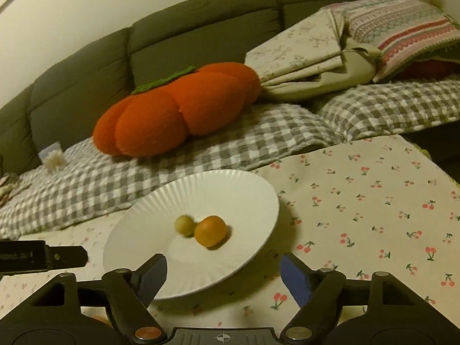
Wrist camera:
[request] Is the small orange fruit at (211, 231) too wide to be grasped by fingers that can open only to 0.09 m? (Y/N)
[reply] N
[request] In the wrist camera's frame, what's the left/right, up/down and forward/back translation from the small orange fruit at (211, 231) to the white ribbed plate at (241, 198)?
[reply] Right: 0.035 m; up: 0.035 m; forward: 0.040 m
